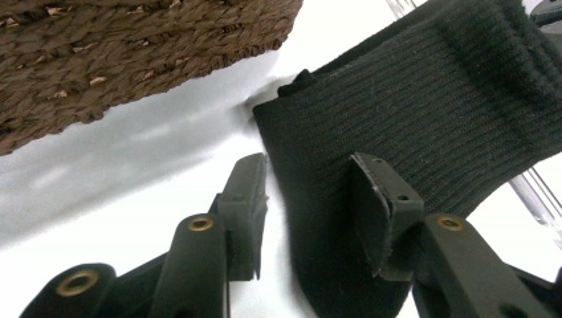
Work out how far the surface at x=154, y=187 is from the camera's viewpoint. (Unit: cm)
10.1 cm
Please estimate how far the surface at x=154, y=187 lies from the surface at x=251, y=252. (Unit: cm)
5.0 cm
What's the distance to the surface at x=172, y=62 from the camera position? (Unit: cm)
9.5 cm
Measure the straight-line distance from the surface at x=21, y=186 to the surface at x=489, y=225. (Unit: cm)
18.5 cm
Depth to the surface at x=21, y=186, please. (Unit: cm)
9.1 cm
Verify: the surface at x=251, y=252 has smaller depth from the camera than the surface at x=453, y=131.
yes
